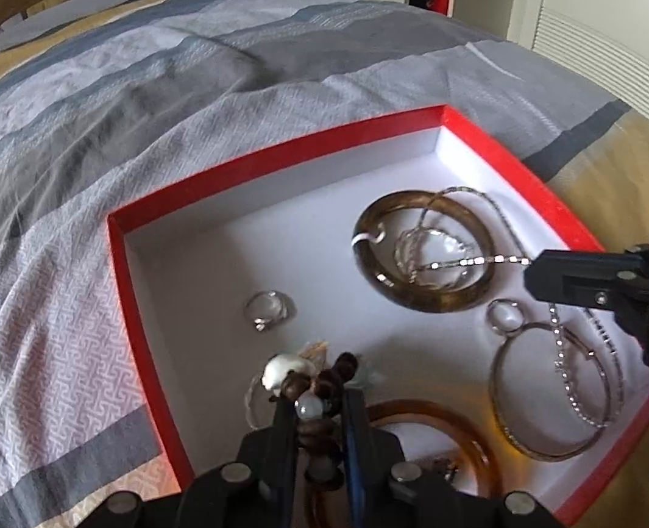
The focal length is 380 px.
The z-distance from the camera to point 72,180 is 9 in.
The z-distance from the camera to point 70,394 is 5 in.
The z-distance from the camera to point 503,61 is 14 in.
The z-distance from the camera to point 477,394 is 6 in.
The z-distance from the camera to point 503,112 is 11 in.
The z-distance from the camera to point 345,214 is 8 in.
